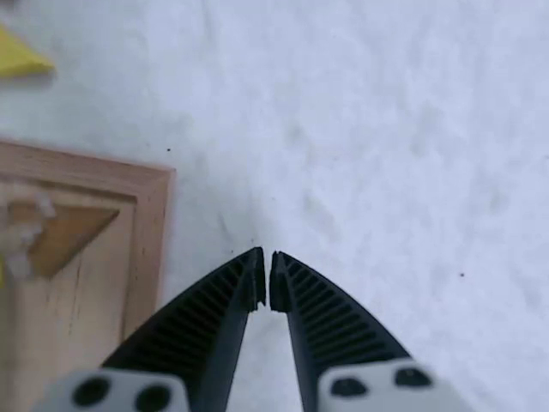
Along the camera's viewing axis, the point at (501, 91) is 0.120m out.
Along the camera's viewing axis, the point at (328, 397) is 0.070m out.
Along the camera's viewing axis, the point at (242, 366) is 0.146m out.
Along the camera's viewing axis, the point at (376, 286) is 0.136m out.
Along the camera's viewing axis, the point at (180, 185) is 0.133m out.
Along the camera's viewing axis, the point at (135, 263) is 0.131m out.
